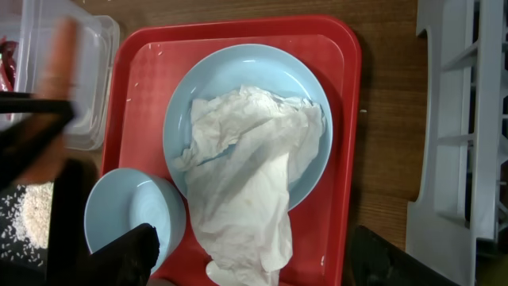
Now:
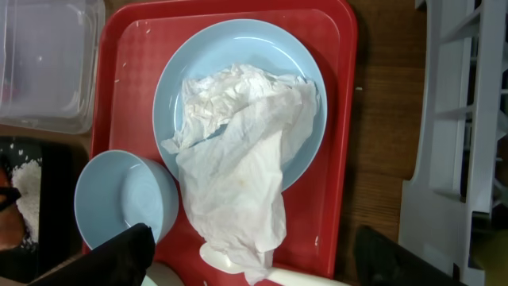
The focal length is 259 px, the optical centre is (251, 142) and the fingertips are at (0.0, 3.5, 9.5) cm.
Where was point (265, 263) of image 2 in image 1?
[272, 283]
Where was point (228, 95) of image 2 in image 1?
[237, 116]
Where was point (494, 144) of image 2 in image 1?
[496, 168]
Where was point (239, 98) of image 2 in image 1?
[247, 119]
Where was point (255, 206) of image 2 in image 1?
[261, 226]
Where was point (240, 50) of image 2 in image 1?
[249, 72]
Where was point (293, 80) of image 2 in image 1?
[299, 102]
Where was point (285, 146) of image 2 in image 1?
[291, 167]
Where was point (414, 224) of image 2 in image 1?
[420, 246]
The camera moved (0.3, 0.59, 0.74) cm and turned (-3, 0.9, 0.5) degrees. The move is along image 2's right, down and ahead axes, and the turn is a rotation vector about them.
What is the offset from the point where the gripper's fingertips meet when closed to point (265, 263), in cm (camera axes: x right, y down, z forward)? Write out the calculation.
Same point in image 1: (272, 283)
Lens distortion: small
Without the rotation = (272, 283) rotated by (3, -0.9, -0.5) degrees = (269, 266)
Disparity in x = 269 − 265 = 4 px, too small to triangulate
Depth by eye ≈ 23.5 cm
Right of the camera = (x − centre x) × depth ÷ focal length = (265 − 251) × 23.5 ÷ 259 = 1.3 cm
Down from the camera = (y − centre y) × depth ÷ focal length = (263 − 142) × 23.5 ÷ 259 = 11.0 cm
From the fingertips = (right, down, depth) − fingertips = (1.3, 11.0, 23.5) − (0.0, 3.5, 9.5) = (1.3, 7.5, 14.0) cm
Between the fingers? no
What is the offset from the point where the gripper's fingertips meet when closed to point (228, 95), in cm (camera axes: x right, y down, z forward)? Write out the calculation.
Same point in image 1: (237, 116)
Lens distortion: small
Without the rotation = (237, 116) rotated by (3, -0.9, -0.5) degrees = (233, 102)
Disparity in y = 102 − 95 = 7 px, too small to triangulate
Depth by eye ≈ 26.0 cm
Right of the camera = (x − centre x) × depth ÷ focal length = (228 − 251) × 26.0 ÷ 259 = -2.3 cm
Down from the camera = (y − centre y) × depth ÷ focal length = (95 − 142) × 26.0 ÷ 259 = -4.7 cm
From the fingertips = (right, down, depth) − fingertips = (-2.3, -4.7, 26.0) − (0.0, 3.5, 9.5) = (-2.3, -8.2, 16.5) cm
Between the fingers? no
